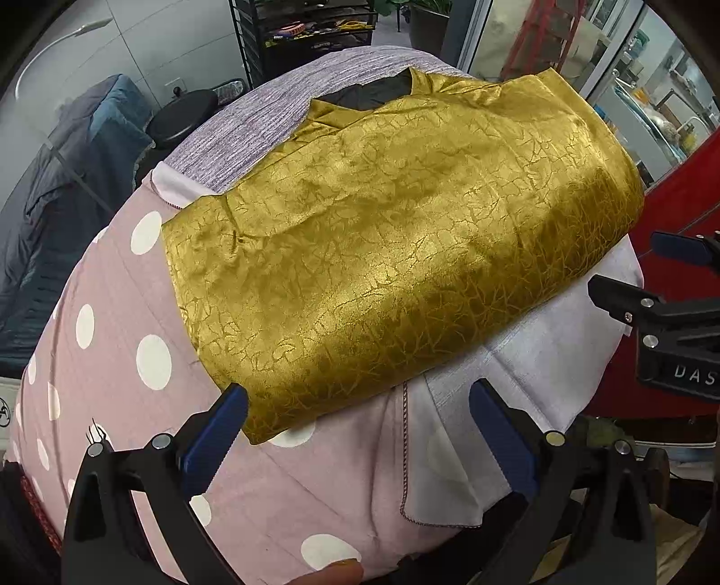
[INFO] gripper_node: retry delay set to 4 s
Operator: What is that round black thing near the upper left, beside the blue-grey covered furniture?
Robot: A stool seat
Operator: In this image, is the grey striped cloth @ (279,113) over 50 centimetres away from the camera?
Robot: no
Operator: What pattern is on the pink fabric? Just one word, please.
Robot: Dots
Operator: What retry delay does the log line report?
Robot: 4 s
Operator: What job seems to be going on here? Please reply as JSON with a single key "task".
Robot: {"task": "handling or folding fabric"}
